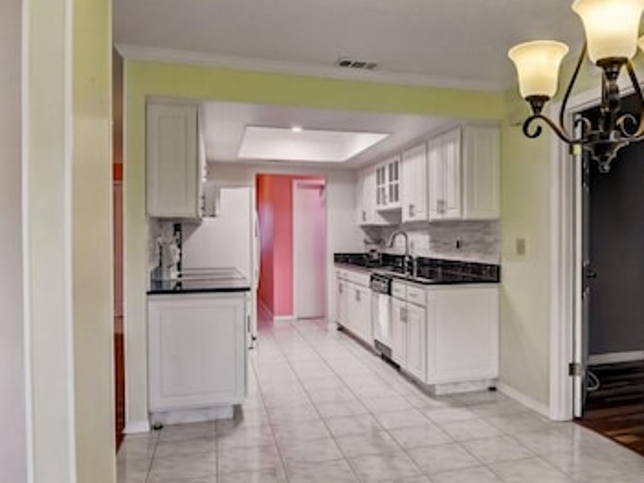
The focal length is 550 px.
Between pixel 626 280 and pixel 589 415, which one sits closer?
pixel 589 415

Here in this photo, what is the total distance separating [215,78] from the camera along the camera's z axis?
3755 millimetres

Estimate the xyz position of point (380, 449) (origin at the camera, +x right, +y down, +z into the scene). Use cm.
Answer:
(36, 120, 322)

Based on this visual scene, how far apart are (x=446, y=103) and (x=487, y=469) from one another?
2563mm

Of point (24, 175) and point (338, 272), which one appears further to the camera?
point (338, 272)

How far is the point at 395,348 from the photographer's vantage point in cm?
483

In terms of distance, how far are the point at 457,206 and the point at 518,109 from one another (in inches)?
34.3

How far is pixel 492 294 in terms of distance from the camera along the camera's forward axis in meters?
4.25

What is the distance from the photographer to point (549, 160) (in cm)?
353

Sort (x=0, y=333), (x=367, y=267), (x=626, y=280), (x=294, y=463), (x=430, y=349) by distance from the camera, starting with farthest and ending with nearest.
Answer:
(x=367, y=267), (x=626, y=280), (x=430, y=349), (x=294, y=463), (x=0, y=333)

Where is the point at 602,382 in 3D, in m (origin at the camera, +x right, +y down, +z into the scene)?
(2.37, 1.19, 4.40)

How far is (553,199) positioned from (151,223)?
295cm

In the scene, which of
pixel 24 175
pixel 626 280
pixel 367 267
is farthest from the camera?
pixel 367 267

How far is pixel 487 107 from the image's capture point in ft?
13.6

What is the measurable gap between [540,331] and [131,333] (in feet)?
8.95

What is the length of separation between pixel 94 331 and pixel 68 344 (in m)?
0.31

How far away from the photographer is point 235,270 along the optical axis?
6.21 metres

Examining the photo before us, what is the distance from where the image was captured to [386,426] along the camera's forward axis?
3575mm

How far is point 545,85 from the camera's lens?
1606 millimetres

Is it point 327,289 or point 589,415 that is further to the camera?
point 327,289

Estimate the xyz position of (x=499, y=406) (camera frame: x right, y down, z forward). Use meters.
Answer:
(1.31, 1.20, 3.91)

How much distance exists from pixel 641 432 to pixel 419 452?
1.46 metres

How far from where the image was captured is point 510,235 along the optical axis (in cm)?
410
